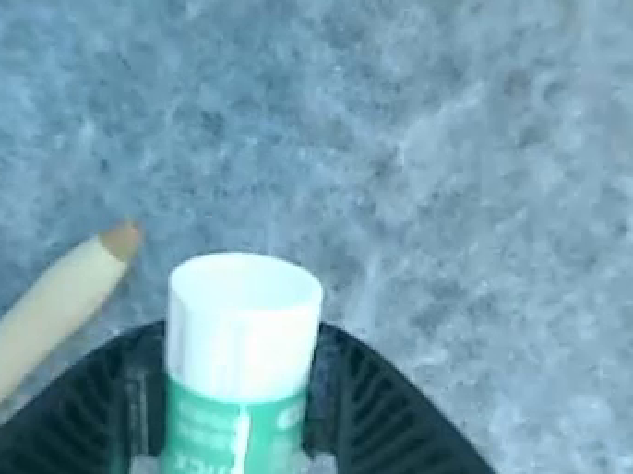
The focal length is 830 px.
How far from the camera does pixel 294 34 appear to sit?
13.4cm

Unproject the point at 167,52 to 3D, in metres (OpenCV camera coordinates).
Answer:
(-0.025, -0.030, 0.135)

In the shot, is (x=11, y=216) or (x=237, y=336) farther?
(x=11, y=216)

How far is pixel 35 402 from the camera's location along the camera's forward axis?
10.4 centimetres

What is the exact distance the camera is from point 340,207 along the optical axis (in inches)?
5.70

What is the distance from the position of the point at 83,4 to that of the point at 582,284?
3.86 inches

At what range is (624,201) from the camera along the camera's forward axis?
0.146 meters

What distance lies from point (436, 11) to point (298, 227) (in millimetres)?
43

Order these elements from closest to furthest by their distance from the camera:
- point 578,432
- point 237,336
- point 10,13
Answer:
point 237,336, point 10,13, point 578,432

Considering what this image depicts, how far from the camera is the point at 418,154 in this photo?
0.465 ft

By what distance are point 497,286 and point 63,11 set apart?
0.289 feet

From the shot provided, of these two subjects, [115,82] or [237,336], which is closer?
[237,336]

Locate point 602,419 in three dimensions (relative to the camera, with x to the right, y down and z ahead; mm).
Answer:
(53, 33, 159)

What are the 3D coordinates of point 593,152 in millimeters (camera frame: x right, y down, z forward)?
(47, -14, 142)

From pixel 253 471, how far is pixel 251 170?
51 mm

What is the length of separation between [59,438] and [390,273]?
0.224 ft

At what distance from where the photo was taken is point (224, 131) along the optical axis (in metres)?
0.140

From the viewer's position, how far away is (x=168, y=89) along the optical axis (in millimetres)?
137

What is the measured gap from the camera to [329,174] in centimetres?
14.3

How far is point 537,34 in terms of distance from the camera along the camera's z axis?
136mm

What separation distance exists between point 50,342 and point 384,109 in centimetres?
7.0

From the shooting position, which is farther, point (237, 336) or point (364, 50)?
point (364, 50)

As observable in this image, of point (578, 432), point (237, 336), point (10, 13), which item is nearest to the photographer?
point (237, 336)
